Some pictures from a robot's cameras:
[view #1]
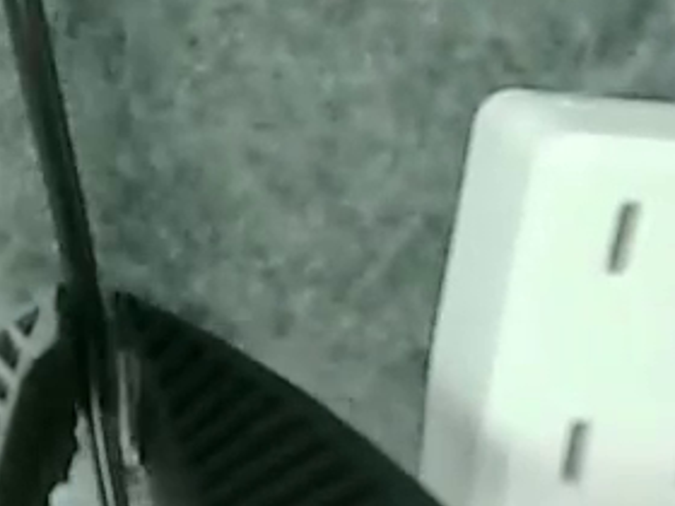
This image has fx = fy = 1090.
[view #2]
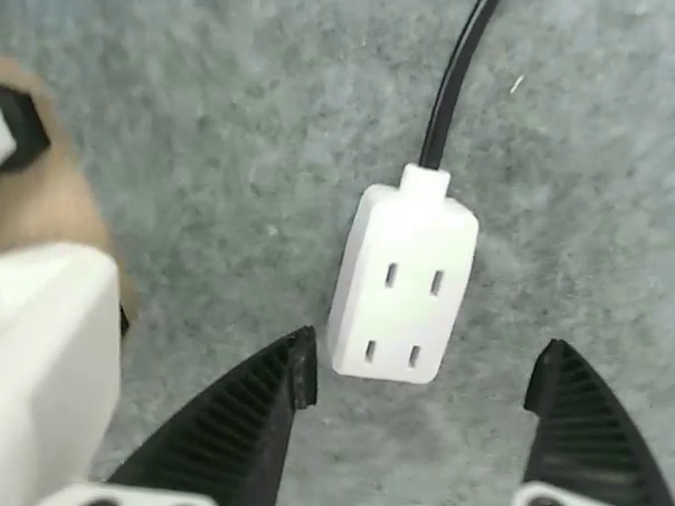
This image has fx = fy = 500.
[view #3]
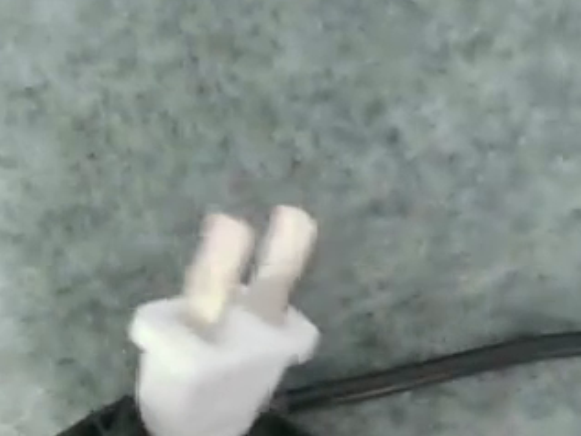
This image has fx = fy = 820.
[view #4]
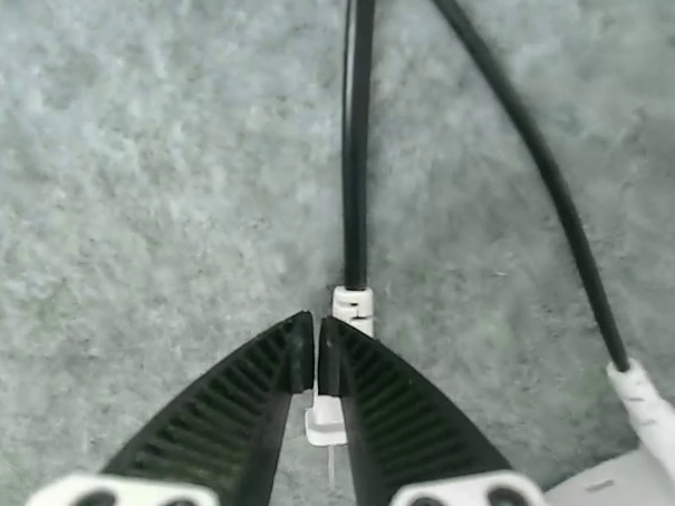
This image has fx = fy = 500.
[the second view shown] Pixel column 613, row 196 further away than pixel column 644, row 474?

Yes.

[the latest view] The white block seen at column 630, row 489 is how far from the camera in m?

0.135 metres.

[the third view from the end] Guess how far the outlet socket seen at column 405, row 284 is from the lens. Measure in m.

0.127 metres.

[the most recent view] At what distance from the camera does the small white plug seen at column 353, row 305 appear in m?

0.123 metres.

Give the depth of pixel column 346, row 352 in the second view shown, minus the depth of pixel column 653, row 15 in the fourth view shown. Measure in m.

0.035 metres.

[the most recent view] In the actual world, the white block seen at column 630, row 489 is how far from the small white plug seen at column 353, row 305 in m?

0.093 metres.

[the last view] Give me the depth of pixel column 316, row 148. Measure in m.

0.111 metres.

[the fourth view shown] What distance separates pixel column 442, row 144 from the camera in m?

0.111 metres.

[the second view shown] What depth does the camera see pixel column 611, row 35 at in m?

0.119 metres.

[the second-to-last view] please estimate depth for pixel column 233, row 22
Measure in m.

0.110 metres.

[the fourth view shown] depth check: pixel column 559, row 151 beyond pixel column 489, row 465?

Yes.

